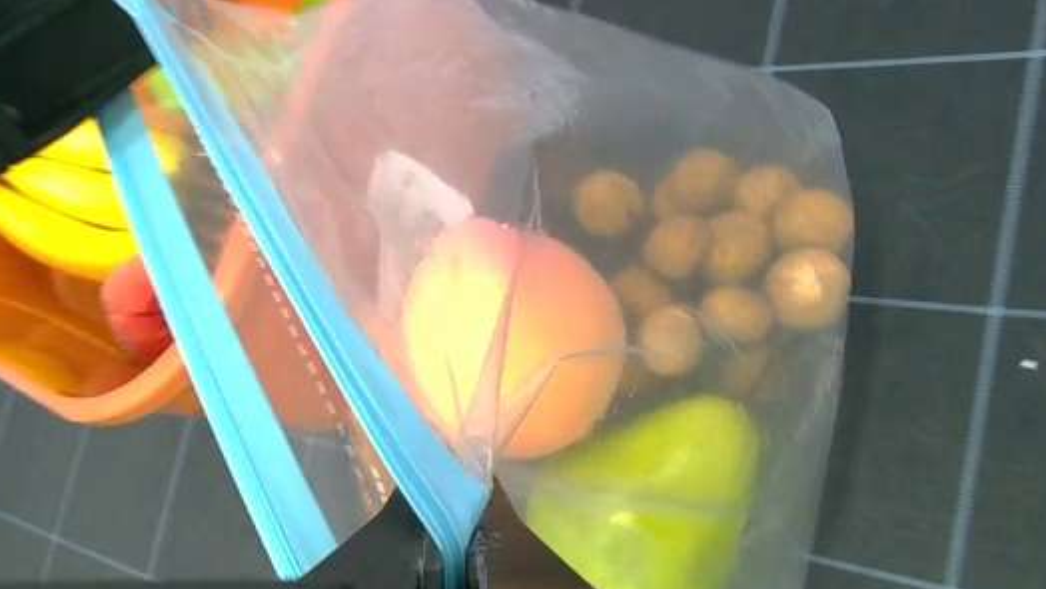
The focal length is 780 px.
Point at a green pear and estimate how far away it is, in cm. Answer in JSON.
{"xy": [643, 510], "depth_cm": 27.5}
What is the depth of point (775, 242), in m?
0.329
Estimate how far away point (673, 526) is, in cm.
27.7
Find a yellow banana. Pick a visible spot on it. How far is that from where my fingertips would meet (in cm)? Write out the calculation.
Where the fingertips would meet: at (451, 475), depth ≈ 14.9 cm
Yellow banana: at (84, 250), depth ≈ 49.7 cm
Ahead = object depth - fingertip depth = 49.7 - 14.9 = 34.8 cm
Right of the fingertips ≈ -24.1 cm
Down from the fingertips ≈ -10.1 cm
Distance = √(ahead² + right² + down²) = √(34.8² + (-24.1)² + (-10.1)²) = 43.5 cm
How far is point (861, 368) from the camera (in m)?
0.317
